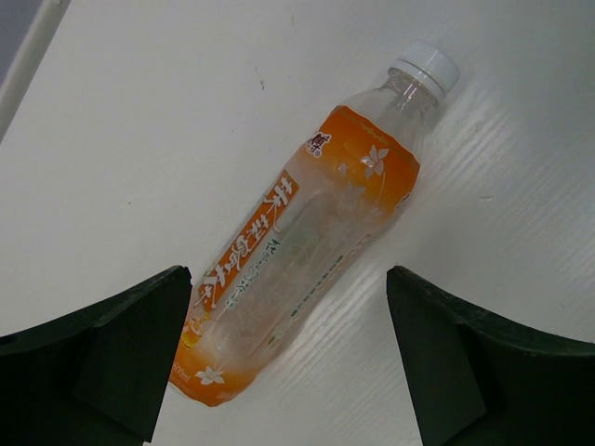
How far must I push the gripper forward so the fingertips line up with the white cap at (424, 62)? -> 7.7 cm.
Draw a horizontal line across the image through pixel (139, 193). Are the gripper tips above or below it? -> Below.
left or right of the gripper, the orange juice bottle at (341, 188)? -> Right.
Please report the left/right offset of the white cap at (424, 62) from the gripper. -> Right 6.1 cm.
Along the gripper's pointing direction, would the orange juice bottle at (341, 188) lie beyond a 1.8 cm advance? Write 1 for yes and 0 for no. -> 1
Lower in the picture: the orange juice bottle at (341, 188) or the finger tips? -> The finger tips.
